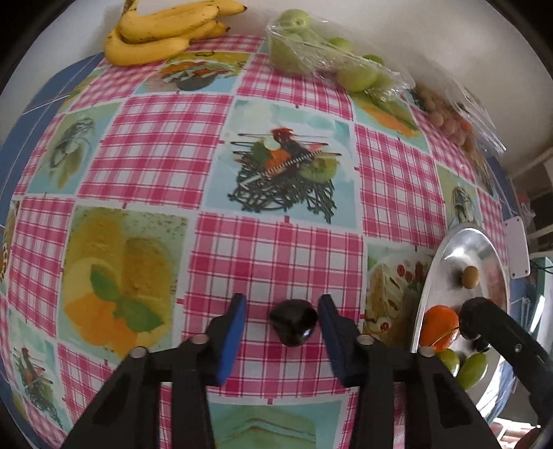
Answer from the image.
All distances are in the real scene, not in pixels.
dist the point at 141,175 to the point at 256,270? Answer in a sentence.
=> A string stretched from the point at 141,175 to the point at 256,270 would measure 4.7 inches.
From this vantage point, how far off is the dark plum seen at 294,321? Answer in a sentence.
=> From where the picture was taken, the dark plum seen at 294,321 is about 4.5 inches away.
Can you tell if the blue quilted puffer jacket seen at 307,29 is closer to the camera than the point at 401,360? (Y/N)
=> I can't see the blue quilted puffer jacket here.
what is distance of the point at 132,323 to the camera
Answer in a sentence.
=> In this image, the depth of the point at 132,323 is roughly 4.4 inches.
